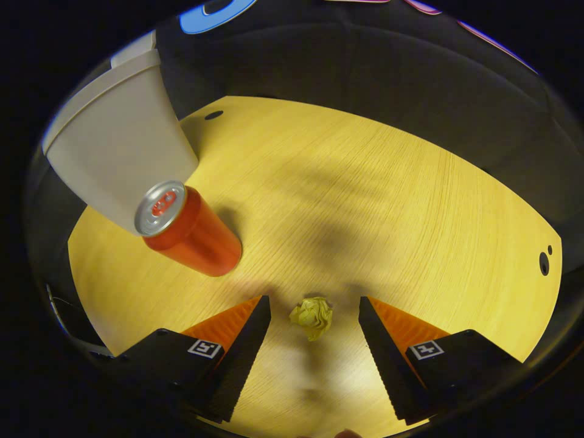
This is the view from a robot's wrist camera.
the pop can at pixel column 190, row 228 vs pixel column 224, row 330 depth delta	3.3 centimetres
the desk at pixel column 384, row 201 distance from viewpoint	22.2 centimetres
